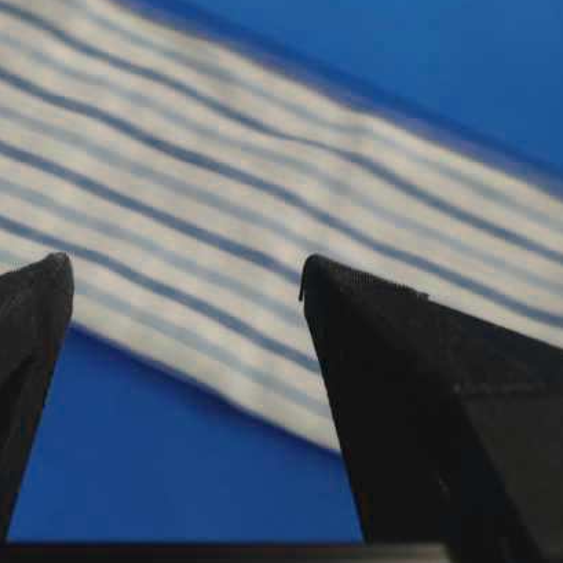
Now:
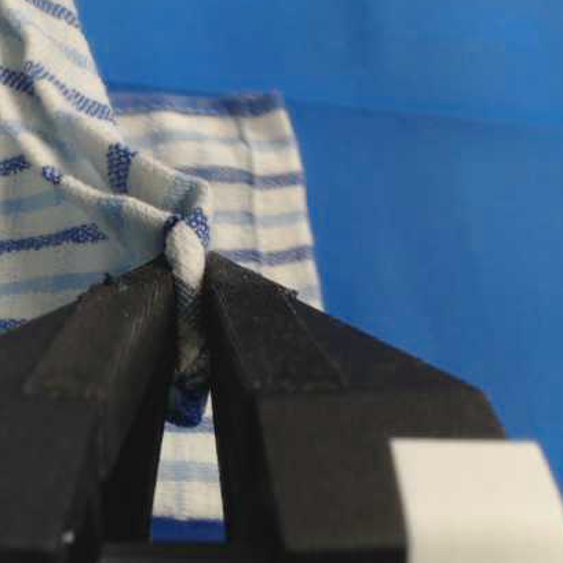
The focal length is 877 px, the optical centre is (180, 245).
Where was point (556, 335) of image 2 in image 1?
out of view
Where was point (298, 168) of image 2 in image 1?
out of view
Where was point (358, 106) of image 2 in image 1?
out of view
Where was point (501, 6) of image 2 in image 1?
out of view
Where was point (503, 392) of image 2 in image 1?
out of view
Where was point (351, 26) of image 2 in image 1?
out of view
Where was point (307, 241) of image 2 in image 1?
out of view
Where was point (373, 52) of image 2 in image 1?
out of view
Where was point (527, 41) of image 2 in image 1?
out of view
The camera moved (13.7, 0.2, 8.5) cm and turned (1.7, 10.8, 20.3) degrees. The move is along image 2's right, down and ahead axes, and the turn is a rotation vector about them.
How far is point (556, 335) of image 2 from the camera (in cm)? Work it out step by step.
Match in image 1: out of view, so can't triangulate
Estimated depth ≈ 27.2 cm
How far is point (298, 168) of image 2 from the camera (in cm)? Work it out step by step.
Match in image 1: out of view, so can't triangulate
Estimated depth ≈ 27.5 cm
